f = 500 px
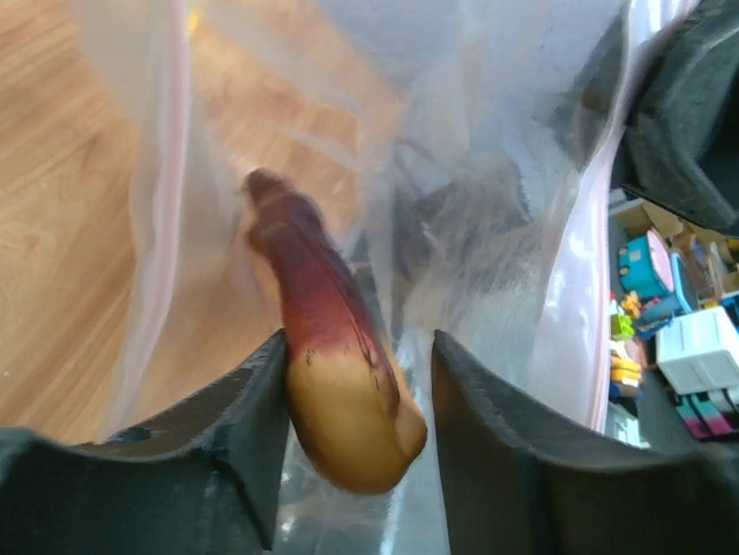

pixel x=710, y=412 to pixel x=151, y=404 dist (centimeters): 374
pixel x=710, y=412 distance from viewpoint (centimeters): 314
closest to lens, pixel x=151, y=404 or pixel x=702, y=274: pixel x=151, y=404
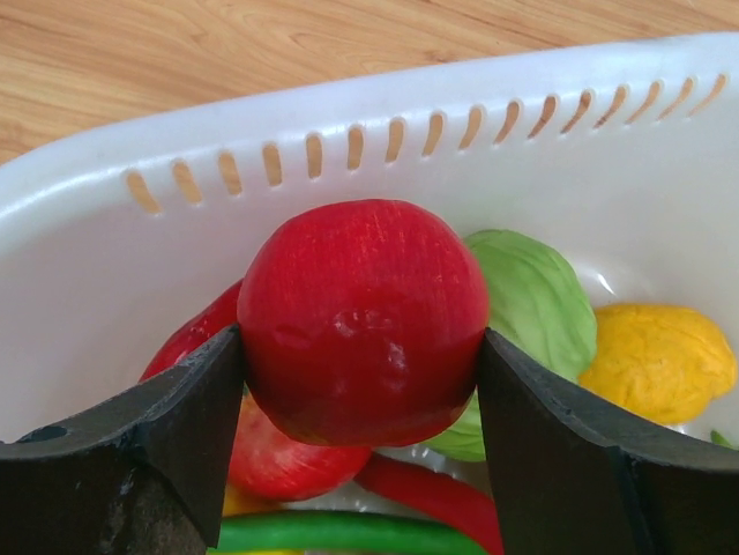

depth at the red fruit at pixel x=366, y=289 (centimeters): 12
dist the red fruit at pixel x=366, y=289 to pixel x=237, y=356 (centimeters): 4
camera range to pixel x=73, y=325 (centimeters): 15
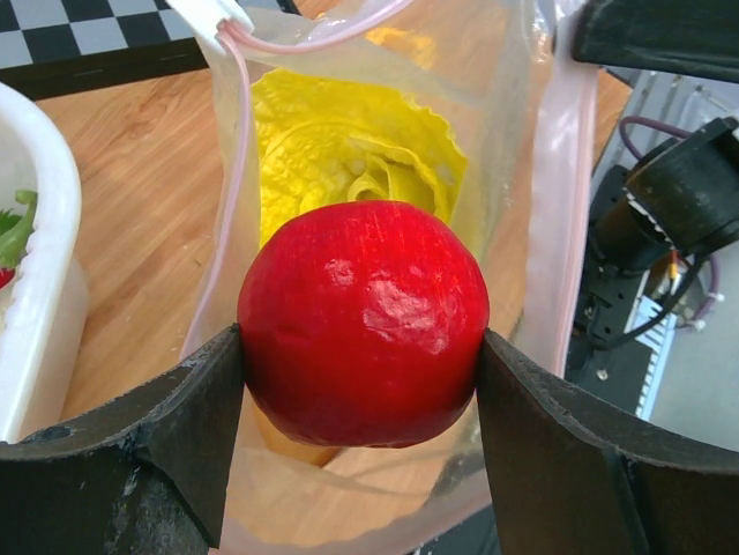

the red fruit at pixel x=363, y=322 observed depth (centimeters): 12
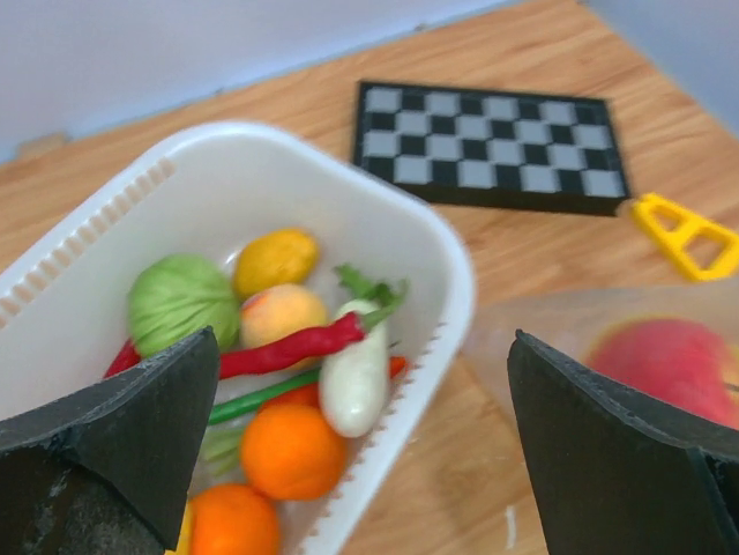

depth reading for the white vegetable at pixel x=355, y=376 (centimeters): 38
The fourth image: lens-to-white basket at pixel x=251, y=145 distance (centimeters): 43
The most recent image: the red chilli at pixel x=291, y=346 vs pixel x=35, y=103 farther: pixel x=35, y=103
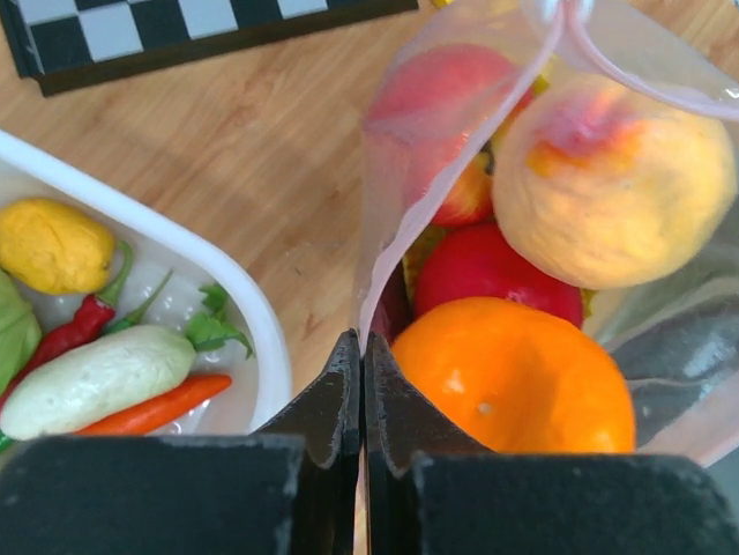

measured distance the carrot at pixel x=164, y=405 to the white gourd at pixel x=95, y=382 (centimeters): 6
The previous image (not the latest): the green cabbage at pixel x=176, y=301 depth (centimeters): 40
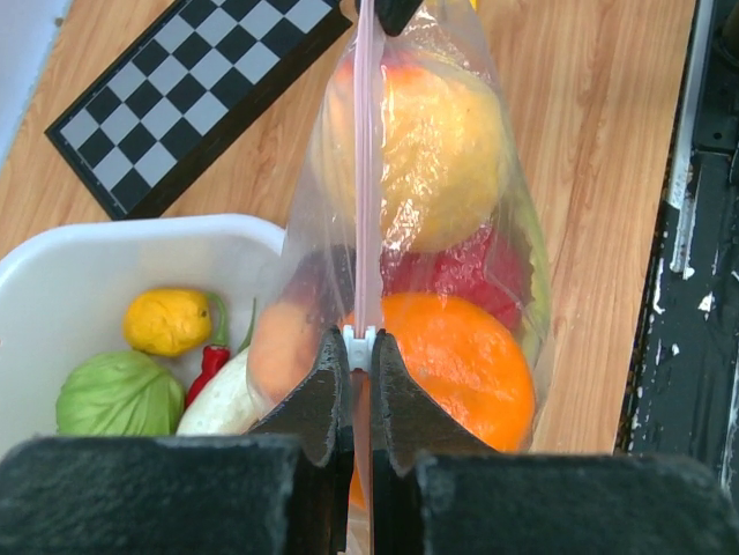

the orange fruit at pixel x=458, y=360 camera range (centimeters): 16
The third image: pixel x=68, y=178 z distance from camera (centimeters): 23
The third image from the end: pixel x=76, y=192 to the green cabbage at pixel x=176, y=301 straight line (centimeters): 27
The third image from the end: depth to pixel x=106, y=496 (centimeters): 8
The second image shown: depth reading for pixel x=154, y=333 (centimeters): 18
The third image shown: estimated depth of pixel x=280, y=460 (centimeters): 34
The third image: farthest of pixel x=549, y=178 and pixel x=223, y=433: pixel x=549, y=178
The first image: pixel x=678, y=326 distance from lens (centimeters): 329
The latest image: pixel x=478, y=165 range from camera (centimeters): 17
